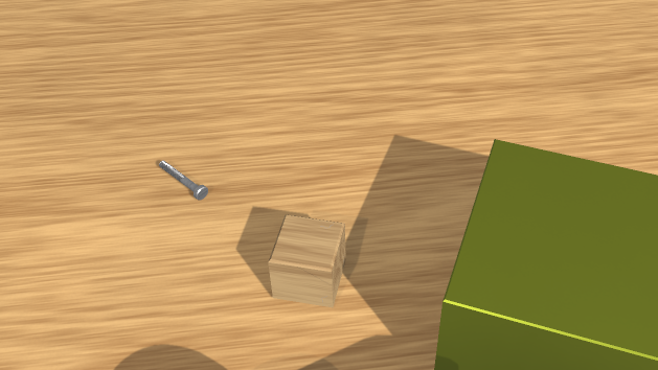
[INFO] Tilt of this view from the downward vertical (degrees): 44
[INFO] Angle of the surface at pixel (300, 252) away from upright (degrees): 90
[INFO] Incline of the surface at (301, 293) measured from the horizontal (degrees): 90
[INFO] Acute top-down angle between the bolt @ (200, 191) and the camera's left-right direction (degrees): 43
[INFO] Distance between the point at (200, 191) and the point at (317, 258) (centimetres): 7
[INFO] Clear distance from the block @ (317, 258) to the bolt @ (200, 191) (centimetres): 4
